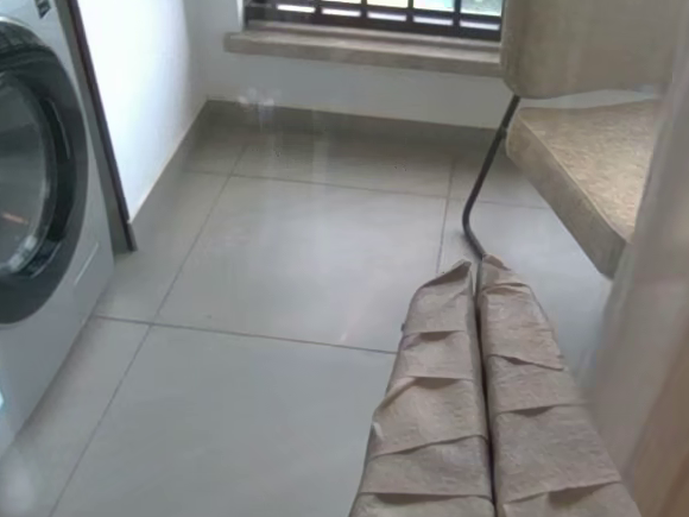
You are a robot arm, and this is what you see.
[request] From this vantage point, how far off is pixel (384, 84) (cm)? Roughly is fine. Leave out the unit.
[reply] 196
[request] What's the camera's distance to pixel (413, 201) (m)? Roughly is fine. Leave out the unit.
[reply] 1.82
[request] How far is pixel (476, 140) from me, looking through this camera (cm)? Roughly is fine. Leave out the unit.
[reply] 199
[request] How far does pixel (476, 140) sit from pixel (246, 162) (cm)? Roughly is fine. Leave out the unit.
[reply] 58
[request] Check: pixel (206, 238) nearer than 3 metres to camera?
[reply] yes
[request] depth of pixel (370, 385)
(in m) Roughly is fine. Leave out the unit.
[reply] 1.42
